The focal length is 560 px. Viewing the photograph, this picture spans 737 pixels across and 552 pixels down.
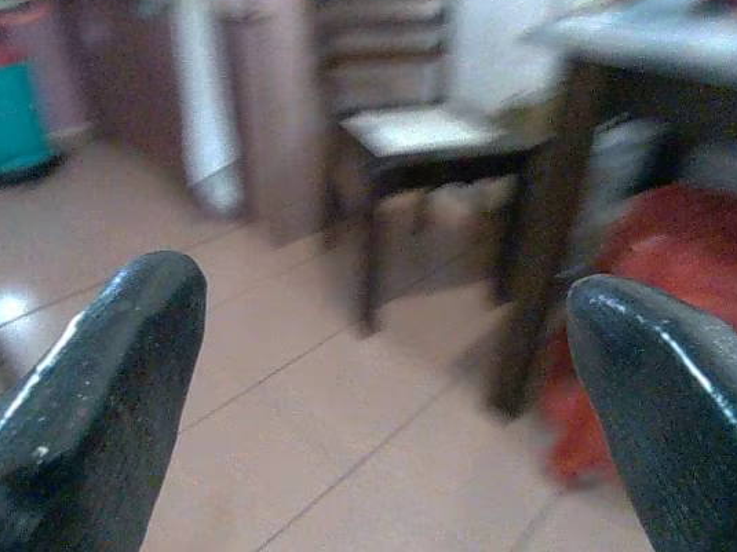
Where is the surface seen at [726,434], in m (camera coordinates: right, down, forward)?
(0.039, 0.017, 0.064)

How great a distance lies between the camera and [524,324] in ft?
2.980

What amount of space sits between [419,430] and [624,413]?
957mm

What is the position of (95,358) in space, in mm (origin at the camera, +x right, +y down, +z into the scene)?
(-32, 10, 65)

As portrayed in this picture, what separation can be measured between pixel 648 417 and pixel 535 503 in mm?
927

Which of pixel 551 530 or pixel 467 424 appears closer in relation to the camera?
pixel 551 530

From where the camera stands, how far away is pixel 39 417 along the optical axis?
58 mm

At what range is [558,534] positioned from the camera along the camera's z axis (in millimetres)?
875

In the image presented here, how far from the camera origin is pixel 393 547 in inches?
33.59

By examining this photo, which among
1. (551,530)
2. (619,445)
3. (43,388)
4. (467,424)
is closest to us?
(43,388)

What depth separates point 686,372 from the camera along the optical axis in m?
0.070

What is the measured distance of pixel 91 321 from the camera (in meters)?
0.071

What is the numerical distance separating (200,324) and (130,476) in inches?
1.31

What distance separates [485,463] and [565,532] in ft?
0.501

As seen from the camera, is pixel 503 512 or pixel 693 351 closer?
pixel 693 351

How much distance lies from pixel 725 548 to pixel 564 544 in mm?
918

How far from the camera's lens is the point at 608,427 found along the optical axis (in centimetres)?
9.0

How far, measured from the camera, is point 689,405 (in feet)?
0.228

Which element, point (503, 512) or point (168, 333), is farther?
point (503, 512)

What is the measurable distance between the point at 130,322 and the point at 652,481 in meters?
0.073

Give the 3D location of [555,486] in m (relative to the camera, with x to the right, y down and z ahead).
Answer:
(0.303, 0.341, 0.932)

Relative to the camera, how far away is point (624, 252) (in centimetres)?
83.8

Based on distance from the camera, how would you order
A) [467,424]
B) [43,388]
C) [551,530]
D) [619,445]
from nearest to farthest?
[43,388], [619,445], [551,530], [467,424]
